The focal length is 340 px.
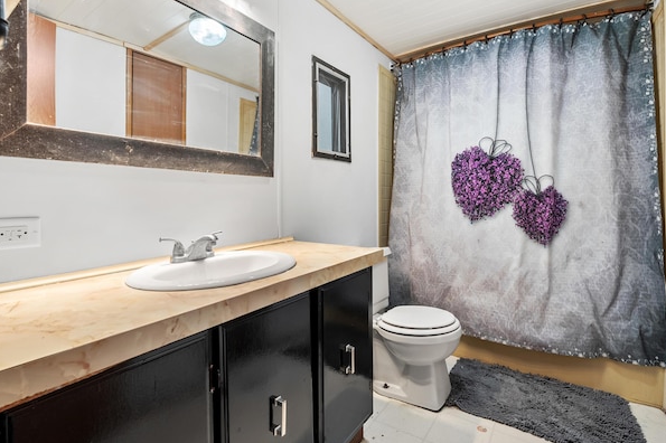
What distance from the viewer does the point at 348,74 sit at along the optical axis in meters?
2.25

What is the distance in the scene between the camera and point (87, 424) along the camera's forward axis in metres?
0.62

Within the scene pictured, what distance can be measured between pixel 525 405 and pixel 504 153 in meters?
1.46

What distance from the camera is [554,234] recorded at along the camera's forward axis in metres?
2.02

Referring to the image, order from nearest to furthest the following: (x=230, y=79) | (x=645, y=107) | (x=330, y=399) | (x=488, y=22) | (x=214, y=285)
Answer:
(x=214, y=285), (x=330, y=399), (x=230, y=79), (x=645, y=107), (x=488, y=22)

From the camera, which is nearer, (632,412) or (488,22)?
(632,412)

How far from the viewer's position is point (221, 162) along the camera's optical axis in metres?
1.45

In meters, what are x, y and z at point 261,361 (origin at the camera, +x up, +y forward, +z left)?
(-0.39, 0.96, 0.20)

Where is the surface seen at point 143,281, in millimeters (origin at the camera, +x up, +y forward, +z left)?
(-162, 930, 512)

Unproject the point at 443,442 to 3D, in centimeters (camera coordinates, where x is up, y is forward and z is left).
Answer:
(-104, 162, -52)

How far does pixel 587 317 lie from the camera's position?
1937 millimetres

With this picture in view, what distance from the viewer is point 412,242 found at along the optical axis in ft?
8.22

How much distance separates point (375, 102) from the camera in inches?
101

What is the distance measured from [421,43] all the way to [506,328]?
2.05m

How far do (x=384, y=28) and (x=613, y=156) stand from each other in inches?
61.9

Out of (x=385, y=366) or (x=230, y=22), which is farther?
(x=385, y=366)

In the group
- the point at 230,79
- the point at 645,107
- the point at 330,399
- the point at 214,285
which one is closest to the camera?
the point at 214,285

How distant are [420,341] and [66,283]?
1490 mm

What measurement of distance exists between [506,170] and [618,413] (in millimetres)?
1424

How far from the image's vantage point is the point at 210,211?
4.72 ft

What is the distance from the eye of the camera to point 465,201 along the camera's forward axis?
2.29m

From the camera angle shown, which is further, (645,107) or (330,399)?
(645,107)

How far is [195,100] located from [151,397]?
3.61ft
